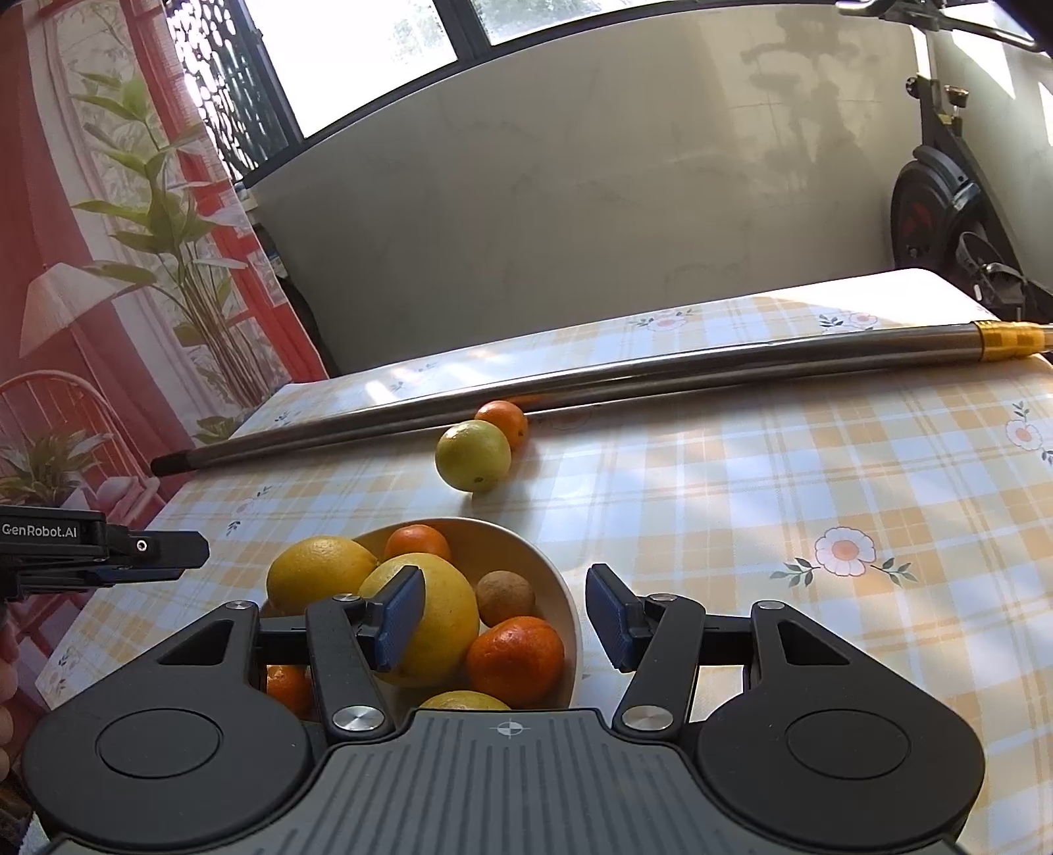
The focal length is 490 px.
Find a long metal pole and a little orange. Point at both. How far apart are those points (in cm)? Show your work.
Long metal pole: pixel (659, 375), depth ≈ 32.7 cm
Little orange: pixel (504, 421), depth ≈ 33.6 cm
Gap across the image ≈ 11.2 cm
Depth gap = 33.6 - 32.7 = 0.9 cm
Straight-line distance = √(gap across the image² + depth gap²) = √(11.2² + 0.9²) = 11.2 cm
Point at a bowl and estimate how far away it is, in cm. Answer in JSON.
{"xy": [566, 632], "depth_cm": 18.8}
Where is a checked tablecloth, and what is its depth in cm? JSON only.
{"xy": [757, 487], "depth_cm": 24.0}
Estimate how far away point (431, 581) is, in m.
0.196
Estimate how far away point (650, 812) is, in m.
0.041
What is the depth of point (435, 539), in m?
0.251
